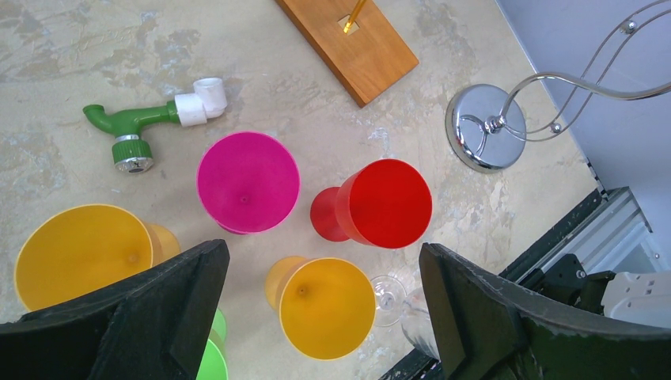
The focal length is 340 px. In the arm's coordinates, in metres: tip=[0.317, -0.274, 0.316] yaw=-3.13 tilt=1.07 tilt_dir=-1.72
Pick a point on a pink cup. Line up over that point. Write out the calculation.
Pink cup: pixel (248, 178)
Where the gripper would land: (266, 257)
Error right in the image ≈ -0.029 m
Error up in the image ≈ 0.080 m
Image right, in the arm's axes = (cos(yaw), sin(yaw)) = (cos(-3.13), sin(-3.13)) = (-1.000, -0.012)
Image up, in the arm's axes = (-sin(yaw), cos(yaw)) = (0.012, -1.000)
Move = error right · image right + error up · image up = -0.029 · (-1.000, -0.012) + 0.080 · (0.012, -1.000) = (0.030, -0.080) m
Target = tip + move = (0.317, -0.274) + (0.030, -0.080) = (0.347, -0.354) m
Distance to move = √(0.030² + (-0.080)²) = 0.085 m
Lined up before moving (within 0.02 m)? 0.085 ≥ 0.02, so no
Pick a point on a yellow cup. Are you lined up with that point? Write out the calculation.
Yellow cup: pixel (94, 245)
Where the gripper would land: (266, 257)
Error right in the image ≈ -0.156 m
Error up in the image ≈ 0.008 m
Image right, in the arm's axes = (cos(yaw), sin(yaw)) = (cos(-3.13), sin(-3.13)) = (-1.000, -0.012)
Image up, in the arm's axes = (-sin(yaw), cos(yaw)) = (0.012, -1.000)
Move = error right · image right + error up · image up = -0.156 · (-1.000, -0.012) + 0.008 · (0.012, -1.000) = (0.156, -0.006) m
Target = tip + move = (0.317, -0.274) + (0.156, -0.006) = (0.473, -0.280) m
Distance to move = √(0.156² + (-0.006)²) = 0.156 m
Lined up (within 0.02 m)? 0.156 ≥ 0.02, so no
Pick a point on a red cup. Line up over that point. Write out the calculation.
Red cup: pixel (373, 211)
Where the gripper would land: (266, 257)
Error right in the image ≈ 0.111 m
Error up in the image ≈ 0.051 m
Image right, in the arm's axes = (cos(yaw), sin(yaw)) = (cos(-3.13), sin(-3.13)) = (-1.000, -0.012)
Image up, in the arm's axes = (-sin(yaw), cos(yaw)) = (0.012, -1.000)
Move = error right · image right + error up · image up = 0.111 · (-1.000, -0.012) + 0.051 · (0.012, -1.000) = (-0.110, -0.052) m
Target = tip + move = (0.317, -0.274) + (-0.110, -0.052) = (0.207, -0.326) m
Distance to move = √((-0.110)² + (-0.052)²) = 0.122 m
Lined up before moving (within 0.02 m)? 0.122 ≥ 0.02, so no
